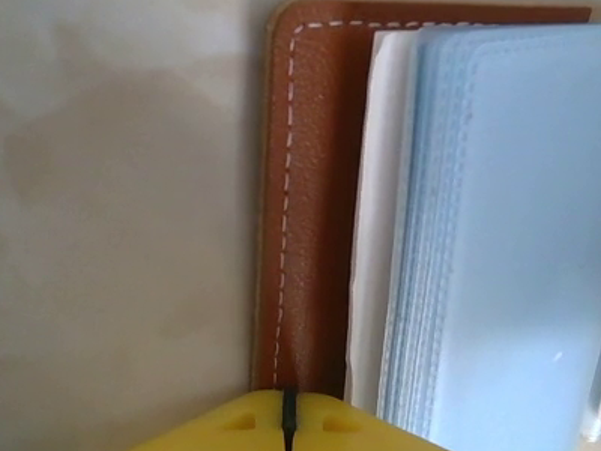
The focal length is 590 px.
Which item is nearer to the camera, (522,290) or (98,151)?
(98,151)

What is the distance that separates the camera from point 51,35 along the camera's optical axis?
6.1cm

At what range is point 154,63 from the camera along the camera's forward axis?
0.07 m

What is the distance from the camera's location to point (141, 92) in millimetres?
68

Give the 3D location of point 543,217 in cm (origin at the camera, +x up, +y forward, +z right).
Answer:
(0.1, 9.3, 3.8)

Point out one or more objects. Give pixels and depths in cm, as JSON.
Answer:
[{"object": "brown cover", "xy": [310, 143], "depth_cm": 7.9}]

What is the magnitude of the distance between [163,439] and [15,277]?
0.090 feet

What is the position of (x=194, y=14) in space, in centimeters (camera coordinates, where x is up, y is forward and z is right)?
(2.5, 6.8, -1.2)

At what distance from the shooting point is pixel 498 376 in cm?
10.1

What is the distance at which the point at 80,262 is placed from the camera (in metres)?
0.07

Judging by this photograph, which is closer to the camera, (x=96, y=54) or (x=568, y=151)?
(x=96, y=54)

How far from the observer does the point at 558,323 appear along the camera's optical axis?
0.11 m

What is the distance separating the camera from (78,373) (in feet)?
0.25

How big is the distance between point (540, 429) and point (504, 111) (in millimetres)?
72

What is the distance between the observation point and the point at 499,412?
10.6 centimetres

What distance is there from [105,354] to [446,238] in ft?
0.16

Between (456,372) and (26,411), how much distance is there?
0.06m
